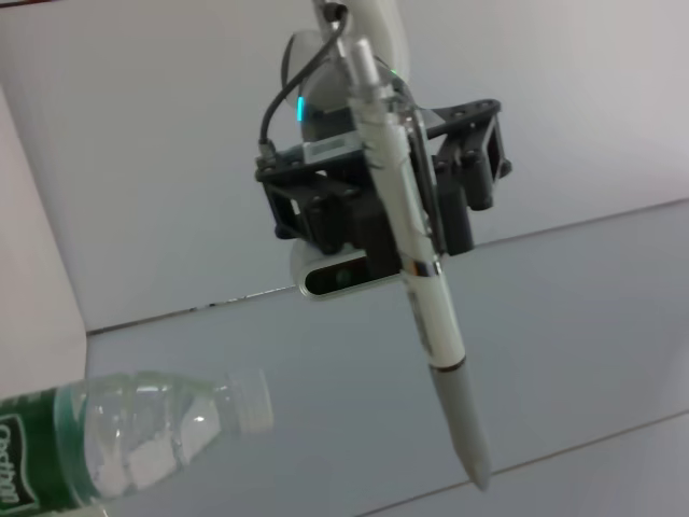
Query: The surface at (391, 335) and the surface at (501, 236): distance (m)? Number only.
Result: 0.283
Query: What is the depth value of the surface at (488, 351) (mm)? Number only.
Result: 786
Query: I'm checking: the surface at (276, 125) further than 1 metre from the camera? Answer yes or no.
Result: no
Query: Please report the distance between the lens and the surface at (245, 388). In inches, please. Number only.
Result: 13.0
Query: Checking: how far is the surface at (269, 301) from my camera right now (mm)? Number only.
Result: 922
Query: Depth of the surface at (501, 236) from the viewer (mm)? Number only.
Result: 1003
